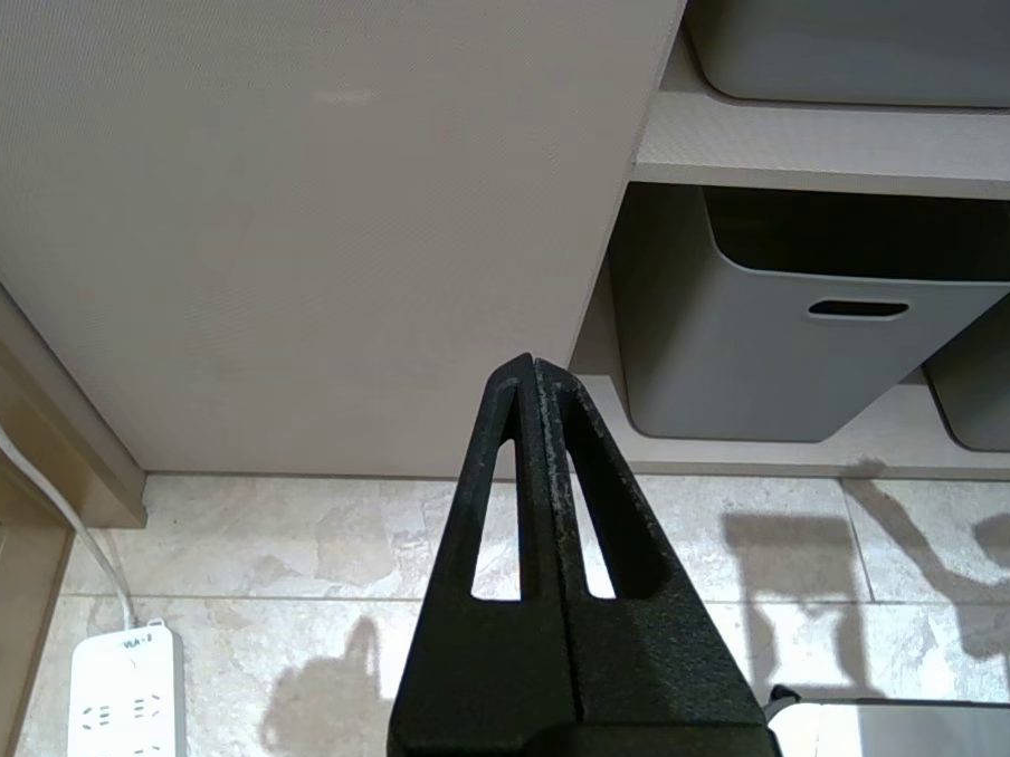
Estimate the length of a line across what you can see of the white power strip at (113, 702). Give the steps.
True span ≈ 10.5 cm
Edge pixels: (69, 702), (181, 702)
Span in pixels = 181 - 69 = 112 px
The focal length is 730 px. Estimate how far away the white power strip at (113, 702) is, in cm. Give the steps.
Depth = focal length · true span / span in pixels = 730 · 10.5 / 112 = 68.4 cm
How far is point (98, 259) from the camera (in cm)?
48.6
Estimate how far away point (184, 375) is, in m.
0.618
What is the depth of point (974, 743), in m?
0.481
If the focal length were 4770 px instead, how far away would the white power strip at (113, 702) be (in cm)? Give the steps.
Depth = focal length · true span / span in pixels = 4770 · 10.5 / 112 = 447.2 cm
